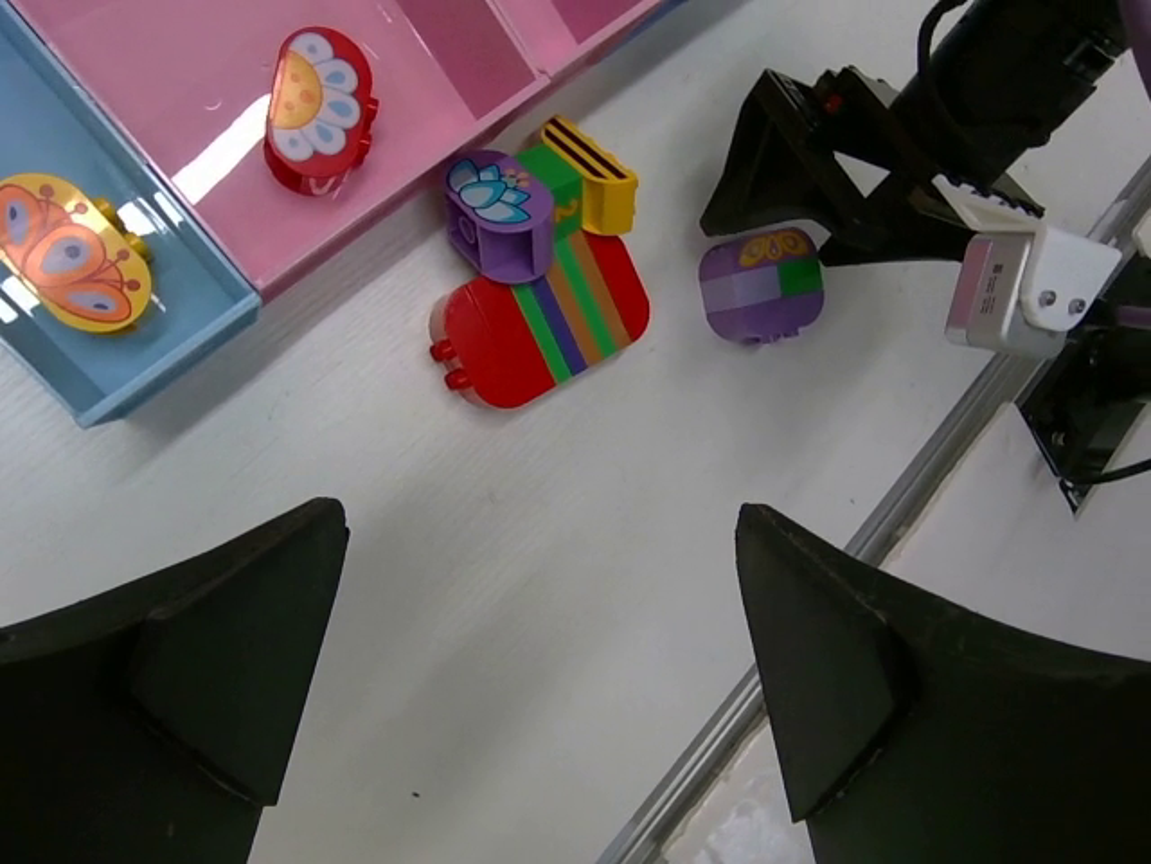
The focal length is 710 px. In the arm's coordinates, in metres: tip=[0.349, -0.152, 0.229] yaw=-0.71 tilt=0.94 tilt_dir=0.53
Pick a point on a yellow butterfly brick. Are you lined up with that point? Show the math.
Yellow butterfly brick: pixel (63, 243)
Where the gripper would land, going straight down: (376, 465)
Offset right in the picture ≈ -0.122 m
Offset up in the picture ≈ 0.087 m
Picture right, in the arm's axes = (cos(yaw), sin(yaw)) = (cos(-0.71), sin(-0.71)) = (0.758, -0.652)
Picture up, in the arm's axes = (-sin(yaw), cos(yaw)) = (0.652, 0.758)
Move = offset right × picture right + offset up × picture up = -0.122 × (0.758, -0.652) + 0.087 × (0.652, 0.758) = (-0.036, 0.145) m
Goal = tip + move = (0.349, -0.152) + (-0.036, 0.145) = (0.313, -0.007) m
Length of the move = √((-0.036)² + 0.145²) = 0.149 m
Lined up (within 0.02 m)? 0.149 ≥ 0.02, so no
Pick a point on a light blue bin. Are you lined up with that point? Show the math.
Light blue bin: pixel (171, 306)
Where the gripper would land, going straight down: (376, 465)
Offset right in the picture ≈ -0.090 m
Offset up in the picture ≈ 0.071 m
Picture right, in the arm's axes = (cos(yaw), sin(yaw)) = (cos(-0.71), sin(-0.71)) = (0.758, -0.652)
Picture up, in the arm's axes = (-sin(yaw), cos(yaw)) = (0.652, 0.758)
Move = offset right × picture right + offset up × picture up = -0.090 × (0.758, -0.652) + 0.071 × (0.652, 0.758) = (-0.022, 0.112) m
Goal = tip + move = (0.349, -0.152) + (-0.022, 0.112) = (0.327, -0.040) m
Length of the move = √((-0.022)² + 0.112²) = 0.114 m
Lined up (within 0.02 m)? 0.114 ≥ 0.02, so no
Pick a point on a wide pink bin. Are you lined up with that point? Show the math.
Wide pink bin: pixel (198, 90)
Where the gripper would land, going straight down: (376, 465)
Offset right in the picture ≈ -0.079 m
Offset up in the picture ≈ 0.167 m
Picture right, in the arm's axes = (cos(yaw), sin(yaw)) = (cos(-0.71), sin(-0.71)) = (0.758, -0.652)
Picture up, in the arm's axes = (-sin(yaw), cos(yaw)) = (0.652, 0.758)
Move = offset right × picture right + offset up × picture up = -0.079 × (0.758, -0.652) + 0.167 × (0.652, 0.758) = (0.049, 0.178) m
Goal = tip + move = (0.349, -0.152) + (0.049, 0.178) = (0.398, 0.026) m
Length of the move = √(0.049² + 0.178²) = 0.185 m
Lined up (within 0.02 m)? 0.185 ≥ 0.02, so no
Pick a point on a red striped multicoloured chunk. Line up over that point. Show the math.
Red striped multicoloured chunk: pixel (540, 315)
Where the gripper would land, going straight down: (376, 465)
Offset right in the picture ≈ 0.074 m
Offset up in the picture ≈ 0.074 m
Picture right, in the arm's axes = (cos(yaw), sin(yaw)) = (cos(-0.71), sin(-0.71)) = (0.758, -0.652)
Picture up, in the arm's axes = (-sin(yaw), cos(yaw)) = (0.652, 0.758)
Move = offset right × picture right + offset up × picture up = 0.074 × (0.758, -0.652) + 0.074 × (0.652, 0.758) = (0.104, 0.008) m
Goal = tip + move = (0.349, -0.152) + (0.104, 0.008) = (0.453, -0.144) m
Length of the move = √(0.104² + 0.008²) = 0.104 m
Lined up before moving (within 0.02 m)? 0.104 ≥ 0.02, so no
